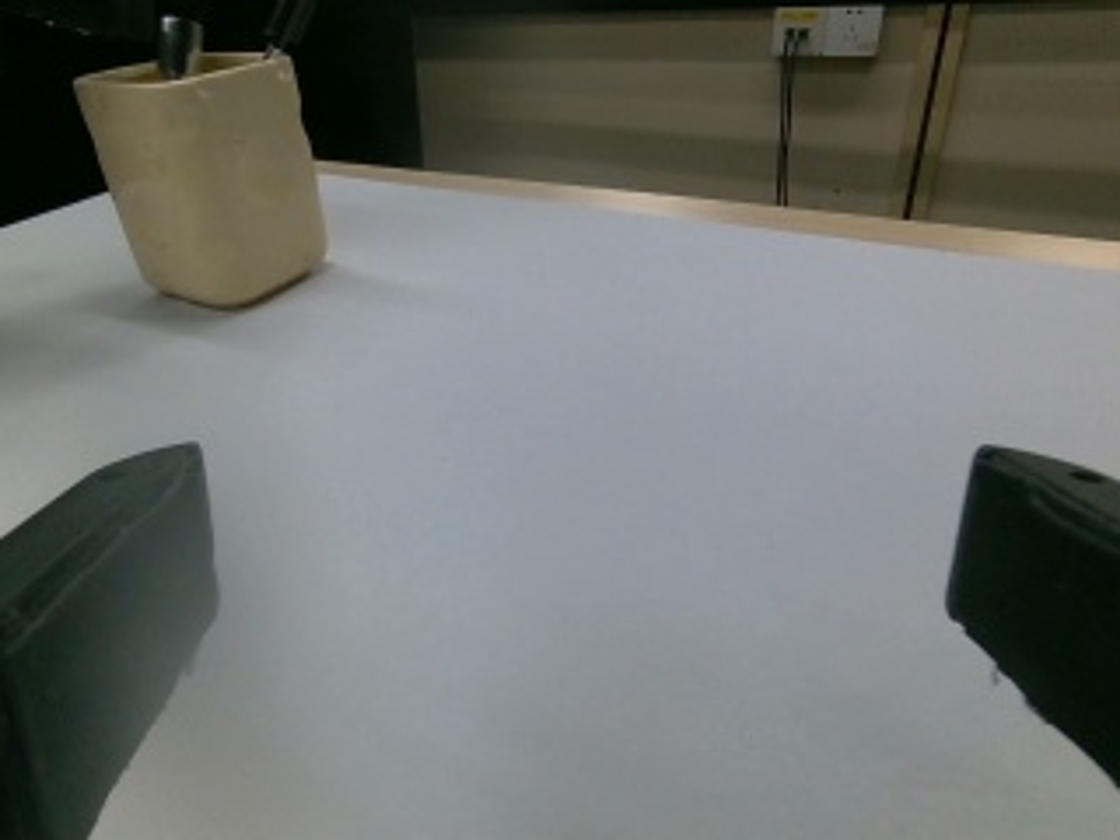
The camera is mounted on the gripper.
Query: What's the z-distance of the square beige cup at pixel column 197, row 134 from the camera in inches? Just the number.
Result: 13.2
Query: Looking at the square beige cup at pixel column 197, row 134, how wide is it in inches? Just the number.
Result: 3.9
